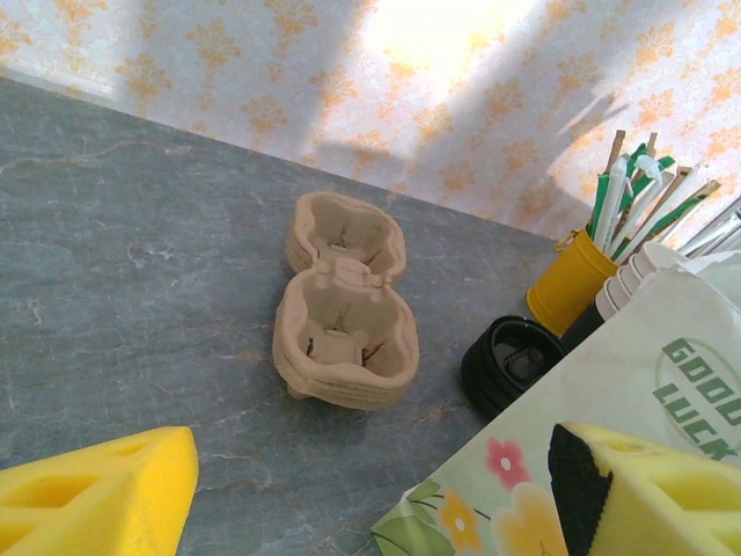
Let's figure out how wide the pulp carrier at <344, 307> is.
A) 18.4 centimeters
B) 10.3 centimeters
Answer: B)
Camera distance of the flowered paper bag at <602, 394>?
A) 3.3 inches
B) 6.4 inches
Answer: B)
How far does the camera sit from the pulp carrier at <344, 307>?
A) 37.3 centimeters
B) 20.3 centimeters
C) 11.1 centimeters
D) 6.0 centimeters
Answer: A)
